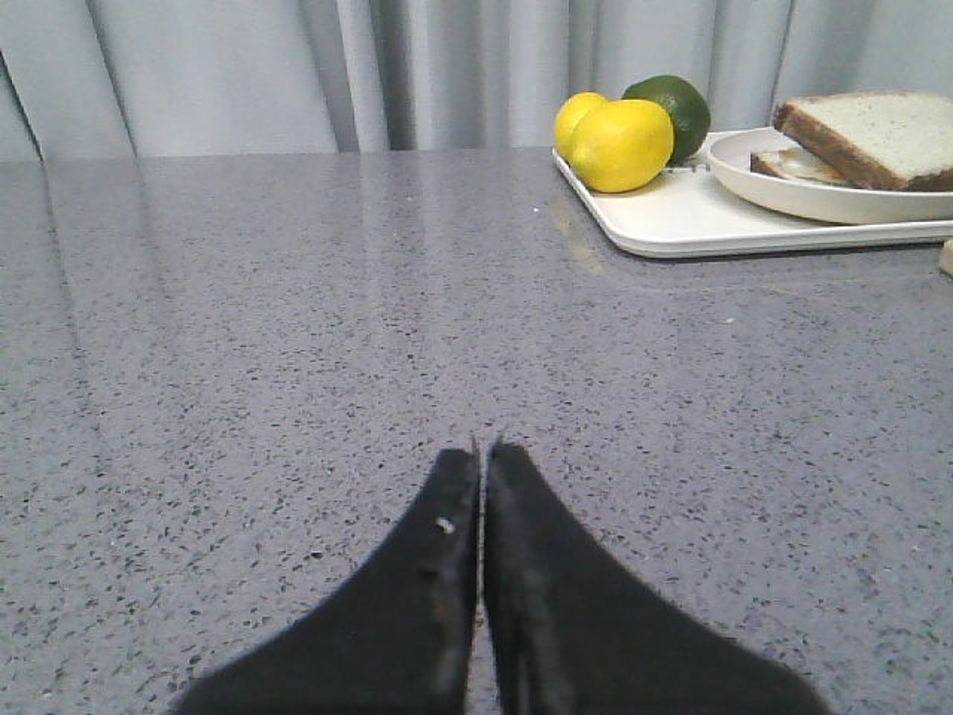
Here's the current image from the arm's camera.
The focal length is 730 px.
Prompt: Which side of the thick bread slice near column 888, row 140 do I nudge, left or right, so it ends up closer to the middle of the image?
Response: right

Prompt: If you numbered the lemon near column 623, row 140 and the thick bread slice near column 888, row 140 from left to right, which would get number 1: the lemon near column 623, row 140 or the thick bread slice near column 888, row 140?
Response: the lemon

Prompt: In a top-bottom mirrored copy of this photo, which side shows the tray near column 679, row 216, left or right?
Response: right

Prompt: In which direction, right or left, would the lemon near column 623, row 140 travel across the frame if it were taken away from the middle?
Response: right

